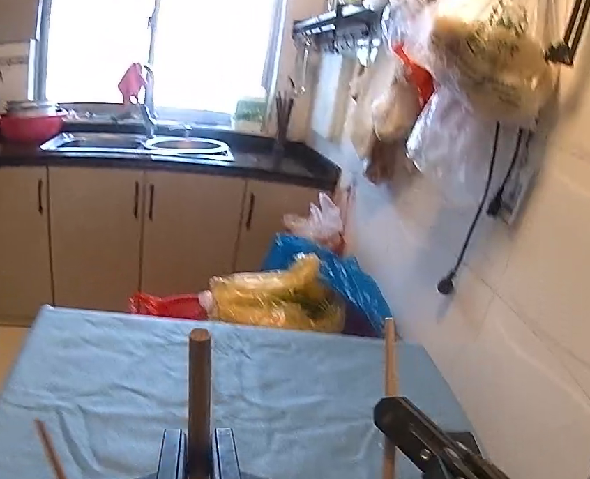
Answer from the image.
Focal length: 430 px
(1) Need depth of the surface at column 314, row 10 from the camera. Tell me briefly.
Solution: Close to 189 cm.
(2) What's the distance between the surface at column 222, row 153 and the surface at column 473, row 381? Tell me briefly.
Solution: They're about 126 cm apart.
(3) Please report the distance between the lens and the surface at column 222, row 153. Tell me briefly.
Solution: Somewhere near 167 cm.
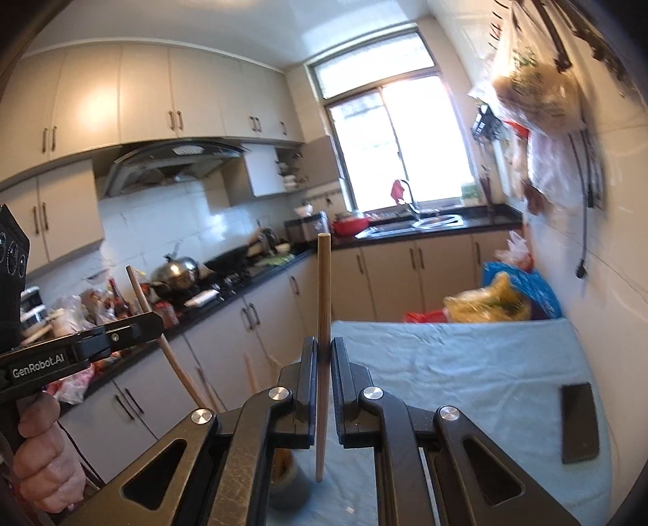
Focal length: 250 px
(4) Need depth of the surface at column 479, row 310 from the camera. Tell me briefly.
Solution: Close to 77 cm.
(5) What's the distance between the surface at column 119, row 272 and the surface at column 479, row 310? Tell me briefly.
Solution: They're about 177 cm apart.
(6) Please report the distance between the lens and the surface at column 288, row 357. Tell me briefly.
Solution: Somewhere near 153 cm.
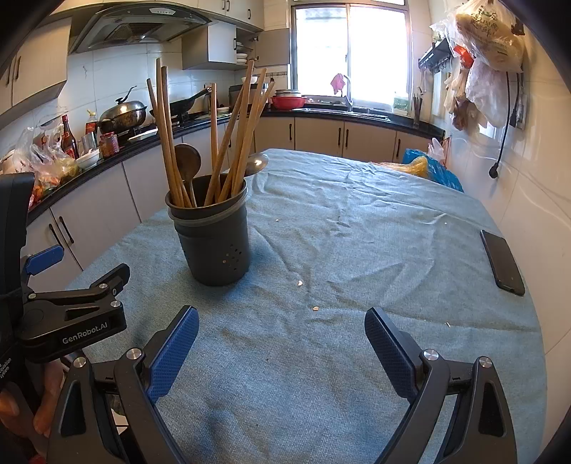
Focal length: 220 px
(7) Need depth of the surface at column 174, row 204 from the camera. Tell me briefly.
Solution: Close to 20 cm.
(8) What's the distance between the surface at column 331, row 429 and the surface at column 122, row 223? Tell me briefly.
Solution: They're about 108 cm apart.
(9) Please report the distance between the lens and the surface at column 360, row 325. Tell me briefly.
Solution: Somewhere near 19 cm.
